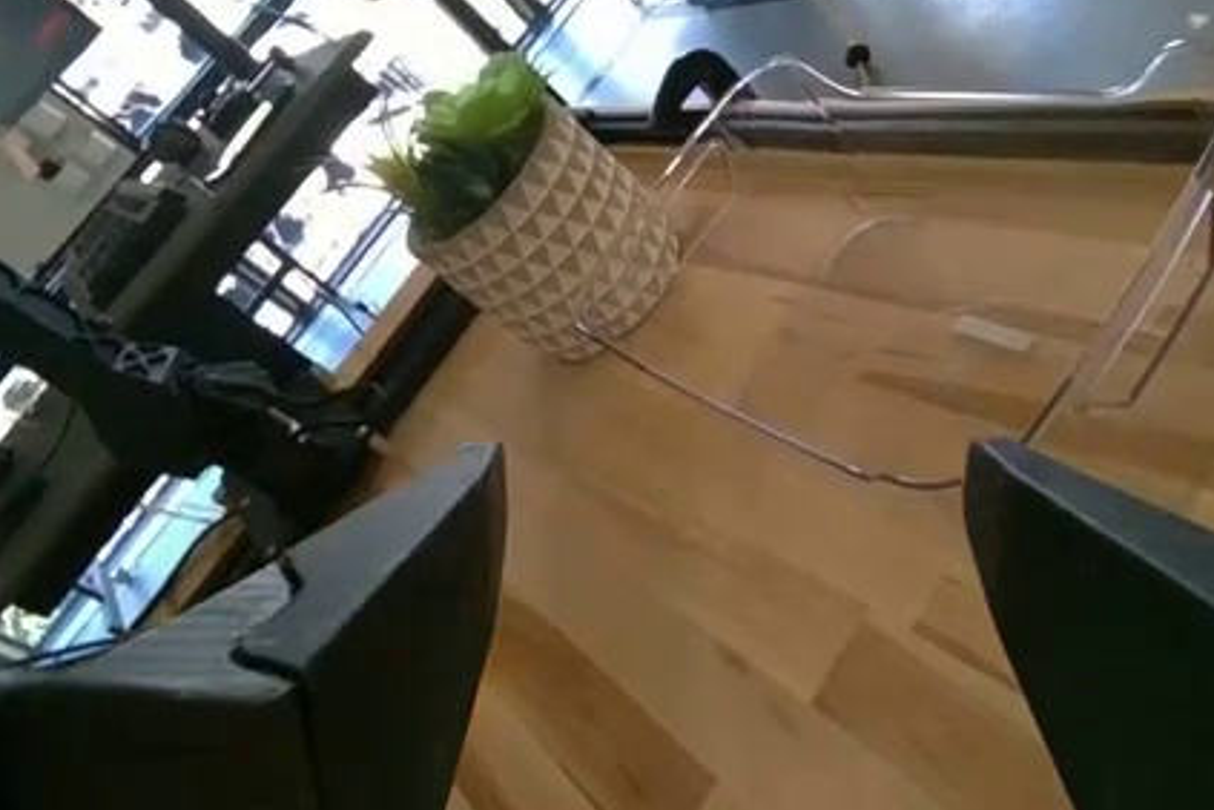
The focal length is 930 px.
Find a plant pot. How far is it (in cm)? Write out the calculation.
Pixel: (561, 259)
Endpoints: (489, 312), (629, 172)
Apparent size = sqrt((629 - 489)^2 + (312 - 172)^2) = 198 px
Actual size: about 12.4 cm
Distance from the camera = focal length * actual size / apparent size = 930 * 12.4 / 198 = 58.2 cm
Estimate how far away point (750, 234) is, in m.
0.58
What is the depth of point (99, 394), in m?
0.62
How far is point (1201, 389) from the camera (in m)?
0.33
